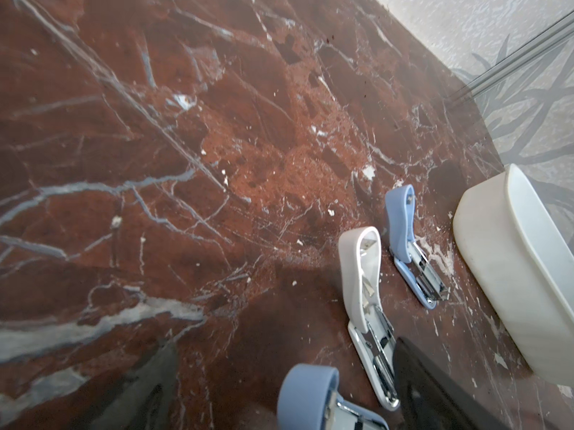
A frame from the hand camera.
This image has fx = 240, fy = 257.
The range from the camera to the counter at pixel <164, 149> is one hundred thirty millimetres.
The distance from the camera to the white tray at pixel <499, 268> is two hundred sixty-three millimetres.
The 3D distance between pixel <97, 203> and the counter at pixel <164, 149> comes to forty-two millimetres.
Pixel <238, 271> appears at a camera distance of one hundred thirty-two millimetres.
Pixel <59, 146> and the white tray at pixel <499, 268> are three hundred seventy-three millimetres apart.
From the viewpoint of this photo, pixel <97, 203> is one hundred five millimetres away.
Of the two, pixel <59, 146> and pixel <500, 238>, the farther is pixel <500, 238>.
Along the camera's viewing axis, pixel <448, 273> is two hundred sixty-three millimetres out.
